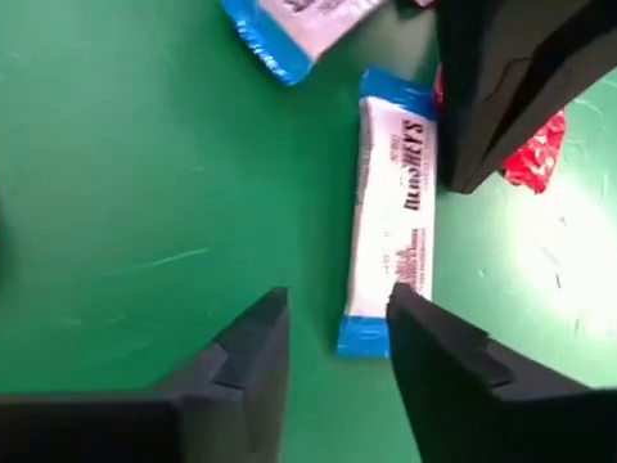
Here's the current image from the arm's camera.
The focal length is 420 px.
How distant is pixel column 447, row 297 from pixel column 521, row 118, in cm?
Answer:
6.3 centimetres or so.
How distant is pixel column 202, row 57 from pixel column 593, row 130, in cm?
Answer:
18.1 centimetres or so.
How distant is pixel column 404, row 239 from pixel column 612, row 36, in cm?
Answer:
7.6 centimetres or so.
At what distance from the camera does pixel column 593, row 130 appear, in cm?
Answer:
Roughly 19.6 centimetres.
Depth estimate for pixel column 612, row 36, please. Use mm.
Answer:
Around 106 millimetres.
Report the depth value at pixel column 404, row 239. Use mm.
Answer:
135 millimetres from the camera.
